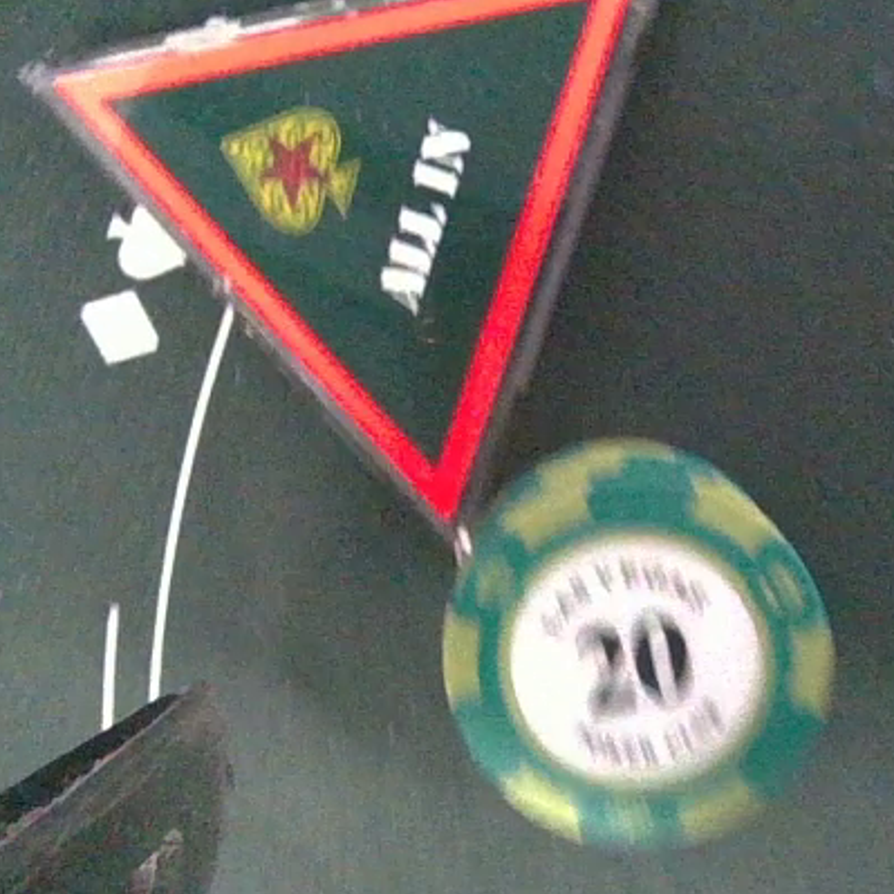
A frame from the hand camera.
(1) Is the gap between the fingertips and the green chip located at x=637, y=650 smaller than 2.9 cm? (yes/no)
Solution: Yes
